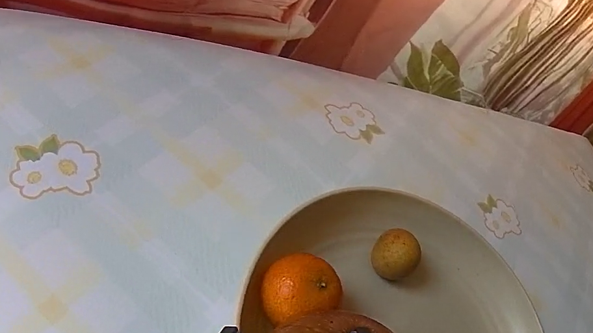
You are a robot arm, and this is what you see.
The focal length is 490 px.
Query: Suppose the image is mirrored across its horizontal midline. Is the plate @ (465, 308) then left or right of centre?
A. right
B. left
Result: A.
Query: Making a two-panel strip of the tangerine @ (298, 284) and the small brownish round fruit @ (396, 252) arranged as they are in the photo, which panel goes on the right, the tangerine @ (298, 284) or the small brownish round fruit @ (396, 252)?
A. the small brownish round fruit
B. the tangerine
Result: A.
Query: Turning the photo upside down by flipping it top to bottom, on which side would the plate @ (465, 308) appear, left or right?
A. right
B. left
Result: A.
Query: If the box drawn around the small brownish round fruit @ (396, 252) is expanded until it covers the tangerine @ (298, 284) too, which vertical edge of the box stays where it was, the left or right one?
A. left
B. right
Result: B.
